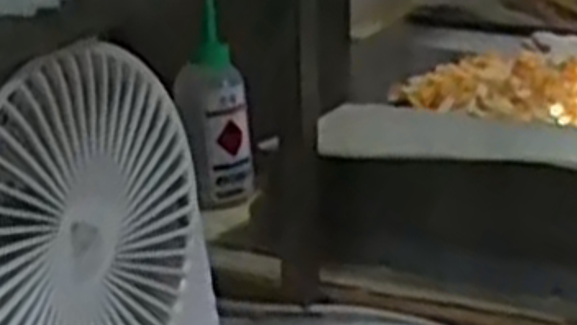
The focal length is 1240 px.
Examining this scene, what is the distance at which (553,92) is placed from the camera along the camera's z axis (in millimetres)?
1268

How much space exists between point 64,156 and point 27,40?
0.236 ft

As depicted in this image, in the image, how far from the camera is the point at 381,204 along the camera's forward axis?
82.6cm

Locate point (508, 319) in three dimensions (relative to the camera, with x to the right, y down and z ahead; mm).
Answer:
(133, 94, 743)

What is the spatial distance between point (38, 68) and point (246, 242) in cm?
40.1

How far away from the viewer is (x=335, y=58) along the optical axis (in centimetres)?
133.9

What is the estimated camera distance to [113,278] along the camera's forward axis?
543 millimetres

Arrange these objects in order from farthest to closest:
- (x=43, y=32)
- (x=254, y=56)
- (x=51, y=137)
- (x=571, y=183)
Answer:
(x=254, y=56)
(x=571, y=183)
(x=51, y=137)
(x=43, y=32)

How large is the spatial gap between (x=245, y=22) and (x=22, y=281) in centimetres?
41.3

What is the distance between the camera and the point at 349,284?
78.7 centimetres

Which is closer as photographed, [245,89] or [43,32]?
[43,32]

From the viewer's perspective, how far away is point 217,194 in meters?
0.944

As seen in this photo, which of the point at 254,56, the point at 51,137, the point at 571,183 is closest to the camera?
the point at 51,137

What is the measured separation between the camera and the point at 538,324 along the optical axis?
2.406 feet

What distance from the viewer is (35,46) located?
458 millimetres

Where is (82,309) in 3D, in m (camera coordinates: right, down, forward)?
(-0.087, 0.062, 0.527)

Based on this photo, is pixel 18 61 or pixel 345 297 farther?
pixel 345 297

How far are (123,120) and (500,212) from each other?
0.316m

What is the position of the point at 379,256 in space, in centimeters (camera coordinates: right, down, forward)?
(6.2, 6.4, 83.7)

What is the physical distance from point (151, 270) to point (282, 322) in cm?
16.8

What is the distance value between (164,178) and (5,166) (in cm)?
11.8

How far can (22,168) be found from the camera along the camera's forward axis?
48.5 cm

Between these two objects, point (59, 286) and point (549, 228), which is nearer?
point (59, 286)
